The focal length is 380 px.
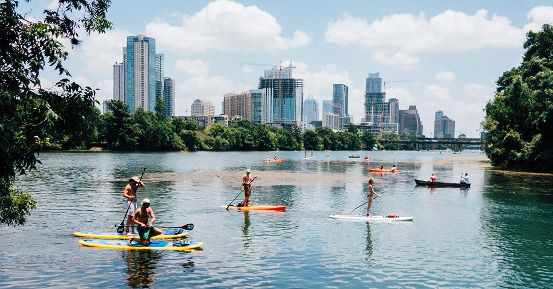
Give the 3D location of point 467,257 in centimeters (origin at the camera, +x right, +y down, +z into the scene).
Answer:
(882, 520, 1745)

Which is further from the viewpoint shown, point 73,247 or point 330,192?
point 330,192

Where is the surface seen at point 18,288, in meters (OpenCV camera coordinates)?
(-8.58, 4.78, 12.55)

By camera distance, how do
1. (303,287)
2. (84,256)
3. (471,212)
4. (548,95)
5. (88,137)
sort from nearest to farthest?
(88,137) < (303,287) < (84,256) < (471,212) < (548,95)

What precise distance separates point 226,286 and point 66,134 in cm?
730

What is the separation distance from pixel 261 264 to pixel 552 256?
1367 centimetres

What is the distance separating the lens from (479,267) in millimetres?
16016

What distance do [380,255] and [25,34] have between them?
1584 centimetres

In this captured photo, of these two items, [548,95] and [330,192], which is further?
[548,95]

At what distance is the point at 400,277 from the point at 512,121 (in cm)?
7077

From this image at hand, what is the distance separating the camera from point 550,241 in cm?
2027

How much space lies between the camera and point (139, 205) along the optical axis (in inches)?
1248

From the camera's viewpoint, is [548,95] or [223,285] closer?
[223,285]

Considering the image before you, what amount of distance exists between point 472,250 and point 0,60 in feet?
66.0

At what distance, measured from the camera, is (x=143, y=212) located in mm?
17672

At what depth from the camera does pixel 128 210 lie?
18.6 m

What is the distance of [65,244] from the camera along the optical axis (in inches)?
700

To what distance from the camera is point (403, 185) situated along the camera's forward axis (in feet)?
155

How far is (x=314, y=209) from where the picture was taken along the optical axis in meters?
29.0

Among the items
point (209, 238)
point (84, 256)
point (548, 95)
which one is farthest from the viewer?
point (548, 95)

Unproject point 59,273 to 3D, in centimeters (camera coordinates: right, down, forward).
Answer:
(-808, 479, 1405)

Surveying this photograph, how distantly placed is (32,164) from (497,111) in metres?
81.5

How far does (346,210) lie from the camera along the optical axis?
28.9 metres
